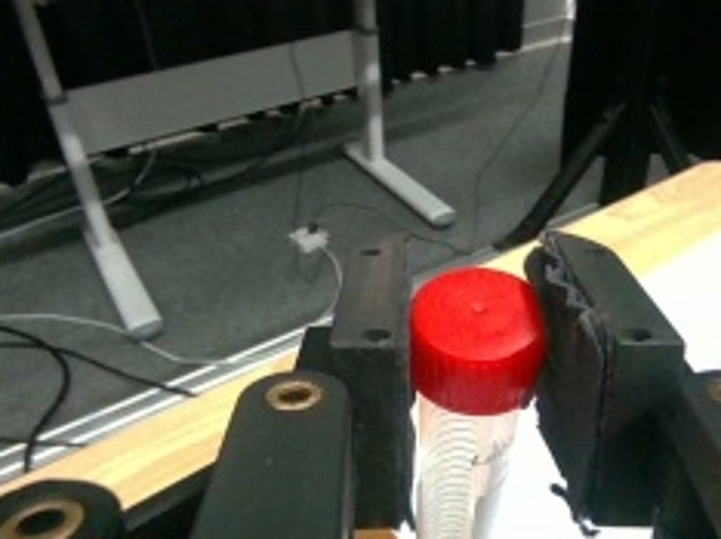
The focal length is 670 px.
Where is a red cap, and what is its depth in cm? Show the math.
Pixel: (479, 324)
Edge pixels: (477, 269), (477, 414)
Size in pixels = 414 - 269 = 145 px
Physical size ≈ 1.9 cm
Distance from the camera = focal length * physical size / size in pixels = 670 * 1.9 / 145 = 8.8 cm
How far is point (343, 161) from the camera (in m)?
1.98
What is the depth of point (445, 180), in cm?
185.6
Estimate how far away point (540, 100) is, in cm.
232.4
